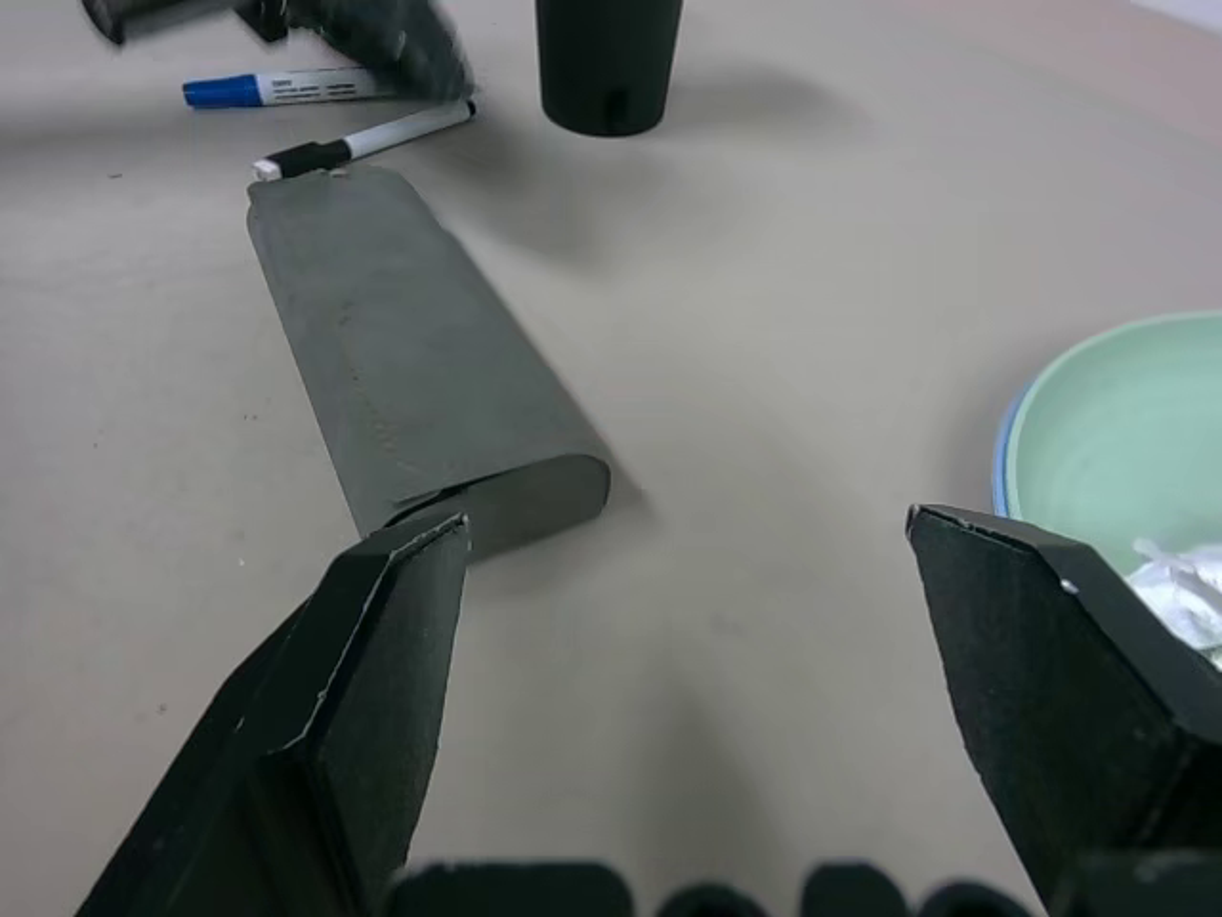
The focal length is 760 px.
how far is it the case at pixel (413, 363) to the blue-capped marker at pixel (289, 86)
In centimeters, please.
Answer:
23.5
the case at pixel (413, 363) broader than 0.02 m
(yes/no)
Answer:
yes
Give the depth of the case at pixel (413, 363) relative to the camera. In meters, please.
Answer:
0.187
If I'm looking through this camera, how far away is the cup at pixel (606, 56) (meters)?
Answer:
0.311
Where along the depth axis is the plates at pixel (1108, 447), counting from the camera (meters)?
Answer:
0.204
